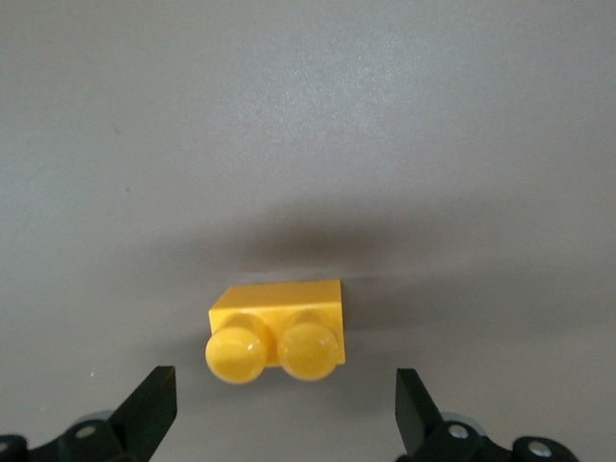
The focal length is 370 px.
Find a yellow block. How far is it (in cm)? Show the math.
Pixel: (285, 324)
Opposite edges: (212, 335), (341, 329)
Size in the image = sqrt((341 - 212)^2 + (335 - 329)^2) = 129 px
Actual size ≈ 5.8 cm
Depth = focal length * actual size / size in the image = 370 * 5.8 / 129 = 16.6 cm
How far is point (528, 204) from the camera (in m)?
0.195
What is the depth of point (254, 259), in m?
0.206
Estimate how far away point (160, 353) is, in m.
0.219
